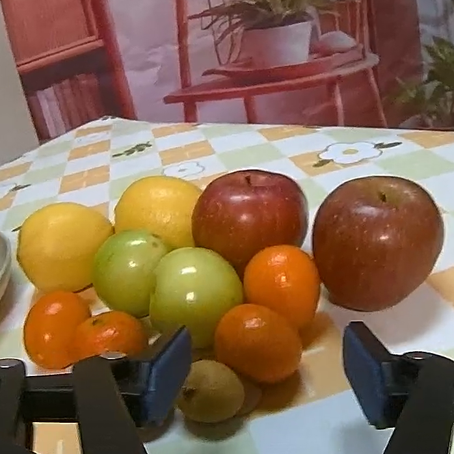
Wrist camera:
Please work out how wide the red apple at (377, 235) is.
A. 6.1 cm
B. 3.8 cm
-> A
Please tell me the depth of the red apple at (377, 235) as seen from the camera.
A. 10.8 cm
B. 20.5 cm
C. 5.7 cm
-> B
